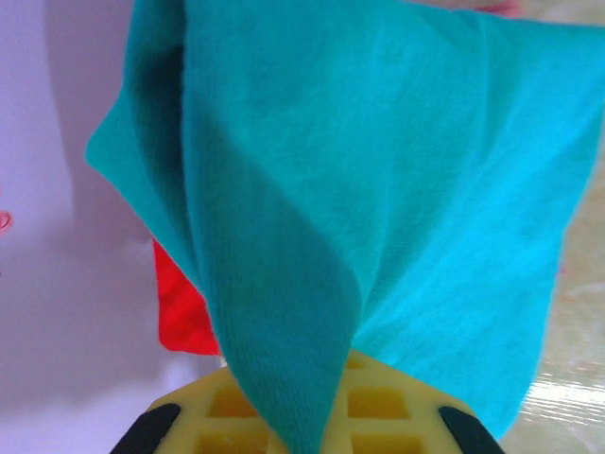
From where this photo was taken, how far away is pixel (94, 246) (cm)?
I'd estimate 32 centimeters.
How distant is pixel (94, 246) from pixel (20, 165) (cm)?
Estimated: 8 centimeters.
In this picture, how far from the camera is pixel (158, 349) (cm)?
The depth is 38 centimeters.
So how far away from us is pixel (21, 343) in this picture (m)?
Its depth is about 0.27 meters.
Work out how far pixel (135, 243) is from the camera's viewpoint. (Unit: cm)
Somewhere near 36 centimeters.
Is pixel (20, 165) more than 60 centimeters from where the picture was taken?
No
